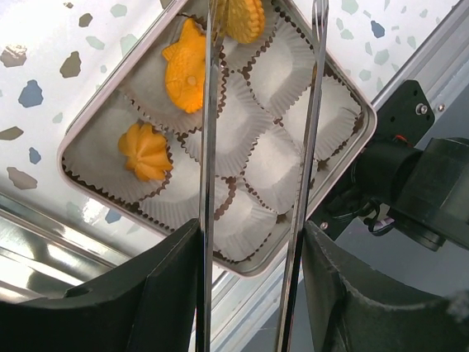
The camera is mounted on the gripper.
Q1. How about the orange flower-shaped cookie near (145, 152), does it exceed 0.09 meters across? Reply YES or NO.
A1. NO

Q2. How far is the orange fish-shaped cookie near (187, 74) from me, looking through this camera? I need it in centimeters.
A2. 22.3

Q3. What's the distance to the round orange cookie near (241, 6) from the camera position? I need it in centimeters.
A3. 21.0

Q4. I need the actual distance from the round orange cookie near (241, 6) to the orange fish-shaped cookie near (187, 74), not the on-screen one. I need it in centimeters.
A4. 5.8

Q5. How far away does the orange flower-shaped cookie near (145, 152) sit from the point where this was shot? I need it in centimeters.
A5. 22.3

